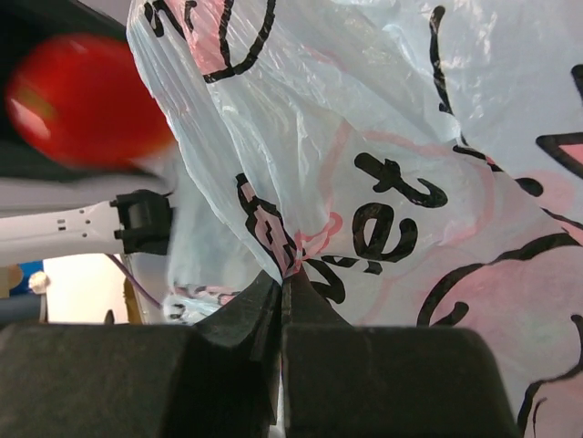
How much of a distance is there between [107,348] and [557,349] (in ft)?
0.515

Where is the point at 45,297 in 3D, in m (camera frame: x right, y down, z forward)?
(-1.746, 0.556, 2.437)

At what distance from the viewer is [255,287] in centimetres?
10.5

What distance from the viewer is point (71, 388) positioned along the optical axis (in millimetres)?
30

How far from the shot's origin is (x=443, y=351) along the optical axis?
1.27 inches

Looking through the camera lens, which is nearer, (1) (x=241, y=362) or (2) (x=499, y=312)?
(1) (x=241, y=362)

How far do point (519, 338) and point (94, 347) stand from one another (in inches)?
5.91

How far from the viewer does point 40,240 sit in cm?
43.2

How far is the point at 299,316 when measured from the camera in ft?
0.274

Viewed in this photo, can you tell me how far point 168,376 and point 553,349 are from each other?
0.499 ft

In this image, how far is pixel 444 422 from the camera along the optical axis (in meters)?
0.029

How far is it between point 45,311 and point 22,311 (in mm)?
123

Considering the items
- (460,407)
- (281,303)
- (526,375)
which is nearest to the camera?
(460,407)

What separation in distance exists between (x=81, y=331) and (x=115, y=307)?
78.08 inches

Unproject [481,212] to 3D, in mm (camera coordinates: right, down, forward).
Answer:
(71, -2, 138)

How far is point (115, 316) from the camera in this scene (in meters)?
1.724

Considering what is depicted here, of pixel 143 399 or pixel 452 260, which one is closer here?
pixel 143 399

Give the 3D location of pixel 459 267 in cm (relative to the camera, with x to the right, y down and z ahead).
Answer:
(6.5, 2.0, 14.4)

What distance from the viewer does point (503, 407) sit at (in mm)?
30

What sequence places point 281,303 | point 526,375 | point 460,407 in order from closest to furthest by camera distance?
1. point 460,407
2. point 281,303
3. point 526,375

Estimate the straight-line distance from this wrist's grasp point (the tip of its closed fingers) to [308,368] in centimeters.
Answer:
11.8

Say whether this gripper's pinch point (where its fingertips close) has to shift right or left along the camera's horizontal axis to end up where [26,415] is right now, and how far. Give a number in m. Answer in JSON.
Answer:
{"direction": "left", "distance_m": 0.017}

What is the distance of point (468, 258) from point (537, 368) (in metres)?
0.047

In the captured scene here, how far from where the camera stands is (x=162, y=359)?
0.032 m

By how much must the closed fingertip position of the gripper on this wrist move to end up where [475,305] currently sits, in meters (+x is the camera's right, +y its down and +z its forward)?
(0.075, 0.016, -0.008)

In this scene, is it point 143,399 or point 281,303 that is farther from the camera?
point 281,303
